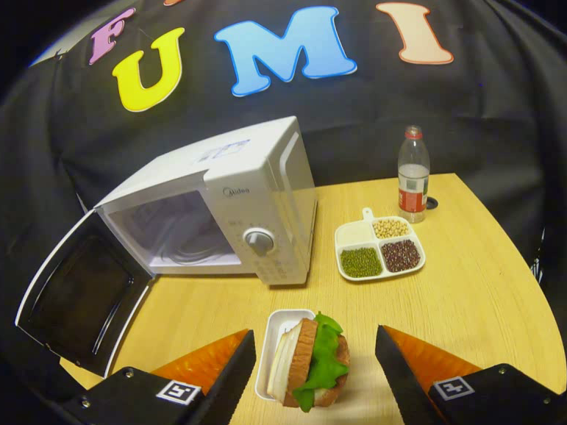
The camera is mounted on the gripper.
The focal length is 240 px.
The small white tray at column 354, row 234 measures 0.158 m across.
